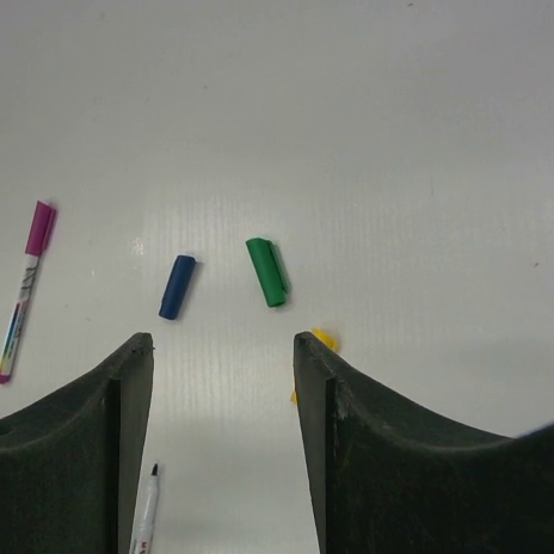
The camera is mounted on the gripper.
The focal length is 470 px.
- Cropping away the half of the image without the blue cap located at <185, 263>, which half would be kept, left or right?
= left
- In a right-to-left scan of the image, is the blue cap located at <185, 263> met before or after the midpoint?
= after
